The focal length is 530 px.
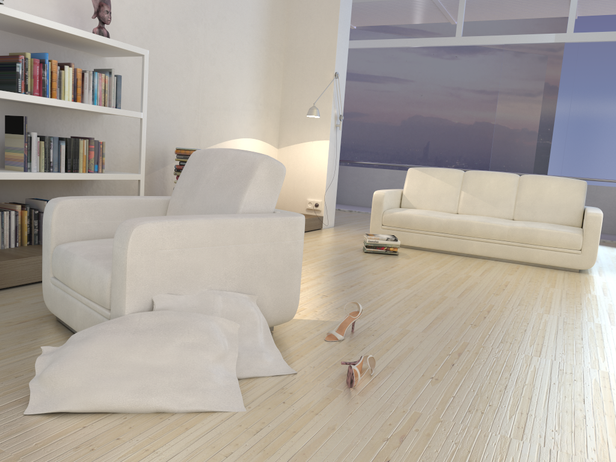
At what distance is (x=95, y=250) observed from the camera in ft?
7.41

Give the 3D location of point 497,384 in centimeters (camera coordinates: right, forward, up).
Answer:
(76, 213, -61)

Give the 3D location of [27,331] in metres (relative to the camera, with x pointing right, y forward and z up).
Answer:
(-1.23, 2.34, -0.44)

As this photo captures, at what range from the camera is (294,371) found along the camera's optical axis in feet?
6.90

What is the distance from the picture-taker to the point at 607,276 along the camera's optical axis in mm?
4787

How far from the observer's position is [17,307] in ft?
8.69

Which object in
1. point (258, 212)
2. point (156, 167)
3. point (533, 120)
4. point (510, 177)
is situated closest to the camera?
point (258, 212)

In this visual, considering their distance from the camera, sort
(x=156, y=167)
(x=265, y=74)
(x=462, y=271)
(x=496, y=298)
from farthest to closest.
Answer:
(x=265, y=74), (x=156, y=167), (x=462, y=271), (x=496, y=298)

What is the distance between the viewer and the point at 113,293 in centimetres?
196

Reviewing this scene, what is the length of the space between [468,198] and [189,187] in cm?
388

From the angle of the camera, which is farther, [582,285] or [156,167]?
[156,167]

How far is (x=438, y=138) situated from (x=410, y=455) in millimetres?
12779

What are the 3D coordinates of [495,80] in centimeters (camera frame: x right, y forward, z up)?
(482, 1373, 388)

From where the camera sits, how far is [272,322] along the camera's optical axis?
7.96 ft

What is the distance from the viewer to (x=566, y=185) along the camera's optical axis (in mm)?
5416

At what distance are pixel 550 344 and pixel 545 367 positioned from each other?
0.36 m

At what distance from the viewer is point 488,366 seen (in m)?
2.33

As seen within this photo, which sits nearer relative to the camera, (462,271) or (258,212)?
(258,212)

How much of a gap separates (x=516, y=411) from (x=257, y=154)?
1.50 metres

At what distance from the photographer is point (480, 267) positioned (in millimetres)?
4732

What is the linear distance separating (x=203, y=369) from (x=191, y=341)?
0.11 meters

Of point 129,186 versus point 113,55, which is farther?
point 129,186

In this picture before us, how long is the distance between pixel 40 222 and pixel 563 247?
14.2 feet
